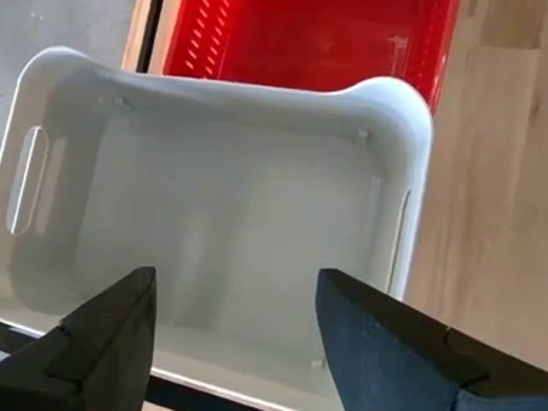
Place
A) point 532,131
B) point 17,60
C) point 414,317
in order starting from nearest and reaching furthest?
1. point 414,317
2. point 532,131
3. point 17,60

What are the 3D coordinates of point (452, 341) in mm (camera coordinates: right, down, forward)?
(27, 21, 75)

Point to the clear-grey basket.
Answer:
(201, 221)

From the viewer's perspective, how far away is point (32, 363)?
0.190ft

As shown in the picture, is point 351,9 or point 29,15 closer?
point 351,9

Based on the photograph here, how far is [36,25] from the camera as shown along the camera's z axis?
1369 mm

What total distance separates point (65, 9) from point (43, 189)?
1347mm

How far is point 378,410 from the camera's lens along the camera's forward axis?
0.268ft

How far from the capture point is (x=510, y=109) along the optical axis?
0.354m

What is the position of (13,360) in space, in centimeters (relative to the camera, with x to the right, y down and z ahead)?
(-3.6, 2.1, 5.9)

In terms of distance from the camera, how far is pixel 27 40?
1368 mm

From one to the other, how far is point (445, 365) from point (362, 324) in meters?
0.020

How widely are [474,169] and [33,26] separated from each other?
1465mm

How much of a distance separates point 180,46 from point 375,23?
144 mm

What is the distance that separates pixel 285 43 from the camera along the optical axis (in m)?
0.352

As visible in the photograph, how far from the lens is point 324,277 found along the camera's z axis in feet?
0.345

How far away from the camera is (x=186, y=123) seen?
11.85 inches
